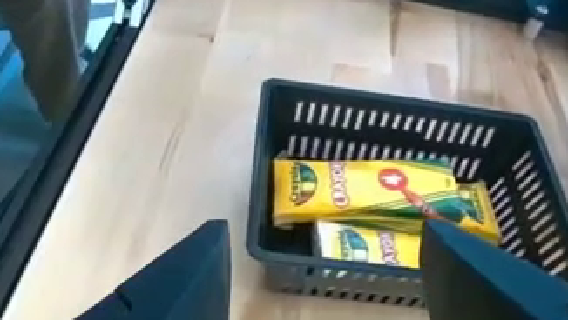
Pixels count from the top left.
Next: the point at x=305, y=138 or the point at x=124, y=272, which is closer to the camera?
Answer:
point at x=124, y=272
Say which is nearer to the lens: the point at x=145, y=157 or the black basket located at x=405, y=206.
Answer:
black basket located at x=405, y=206
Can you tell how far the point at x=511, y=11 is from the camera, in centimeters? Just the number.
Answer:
47.9
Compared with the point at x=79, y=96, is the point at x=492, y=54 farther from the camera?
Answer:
Yes
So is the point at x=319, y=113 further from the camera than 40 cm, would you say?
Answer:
No
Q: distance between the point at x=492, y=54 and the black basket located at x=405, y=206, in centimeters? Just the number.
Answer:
22.5
